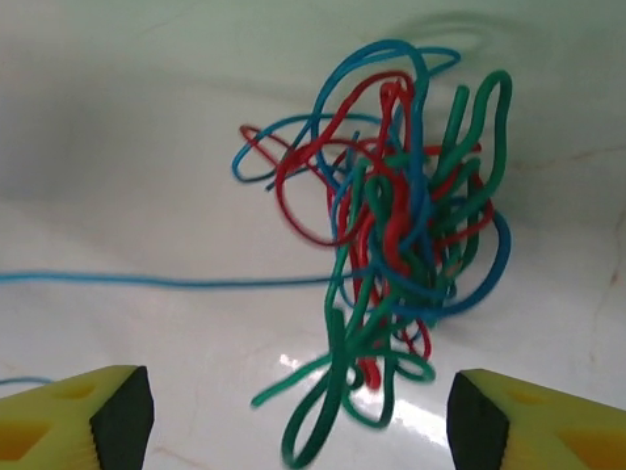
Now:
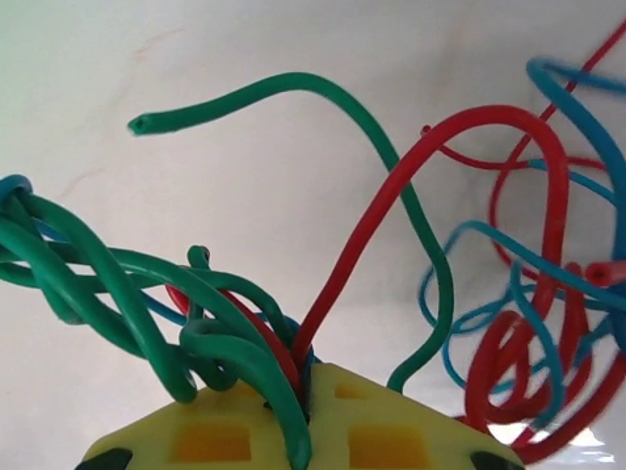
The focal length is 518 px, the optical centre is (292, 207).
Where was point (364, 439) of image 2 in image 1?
on the gripper
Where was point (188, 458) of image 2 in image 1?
on the gripper
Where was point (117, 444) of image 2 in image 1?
on the gripper
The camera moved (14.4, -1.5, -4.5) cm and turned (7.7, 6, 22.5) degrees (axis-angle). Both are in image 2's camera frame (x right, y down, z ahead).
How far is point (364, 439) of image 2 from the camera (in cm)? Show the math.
In image 1: it moves with the camera, so can't triangulate
Depth ~ 7.2 cm
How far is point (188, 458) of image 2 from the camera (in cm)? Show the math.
In image 1: it moves with the camera, so can't triangulate
Depth ~ 6.8 cm
